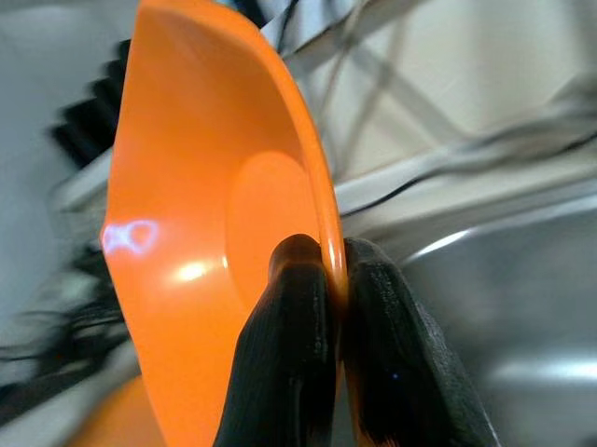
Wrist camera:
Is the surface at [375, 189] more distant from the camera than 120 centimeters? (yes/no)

no

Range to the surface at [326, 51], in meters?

~0.396 meters

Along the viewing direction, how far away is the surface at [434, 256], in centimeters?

~34.8 centimeters

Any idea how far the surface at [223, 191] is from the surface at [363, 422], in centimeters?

~14.3 centimeters

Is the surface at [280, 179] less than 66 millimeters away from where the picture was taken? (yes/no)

no

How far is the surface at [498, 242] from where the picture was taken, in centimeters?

~32.2 centimeters

